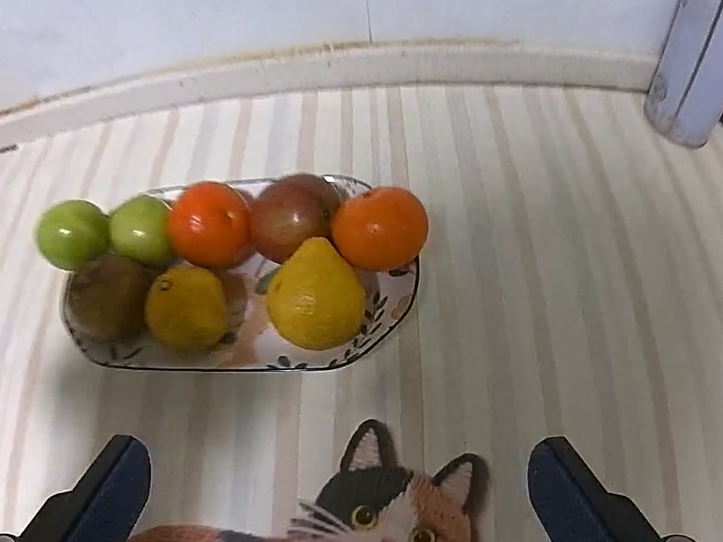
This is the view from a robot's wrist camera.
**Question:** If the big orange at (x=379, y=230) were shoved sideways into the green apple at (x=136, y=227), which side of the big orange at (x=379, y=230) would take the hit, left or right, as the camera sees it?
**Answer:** Left

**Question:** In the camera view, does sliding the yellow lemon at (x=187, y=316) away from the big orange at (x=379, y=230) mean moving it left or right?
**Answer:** Left

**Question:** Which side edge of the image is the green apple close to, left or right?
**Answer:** Left

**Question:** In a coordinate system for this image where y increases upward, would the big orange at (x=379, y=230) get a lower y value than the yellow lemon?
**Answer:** No

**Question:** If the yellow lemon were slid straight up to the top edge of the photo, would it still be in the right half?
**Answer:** No

